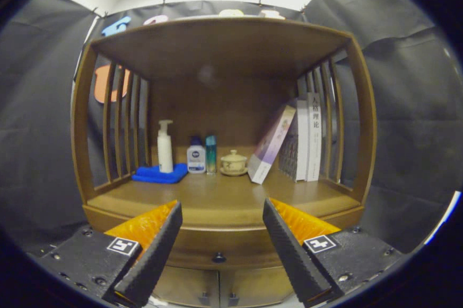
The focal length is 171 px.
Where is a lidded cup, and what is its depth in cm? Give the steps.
Pixel: (233, 162)
Edge pixels: (220, 162), (247, 162)
Span in pixels = 247 − 220 = 27 px
Real span ≈ 8.9 cm
Distance = focal length × real span / span in pixels = 171 × 8.9 / 27 = 56.4 cm
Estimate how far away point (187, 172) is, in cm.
59.0
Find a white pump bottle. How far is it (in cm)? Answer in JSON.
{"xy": [165, 146], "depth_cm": 55.1}
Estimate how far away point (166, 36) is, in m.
0.285
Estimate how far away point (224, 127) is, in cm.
61.9
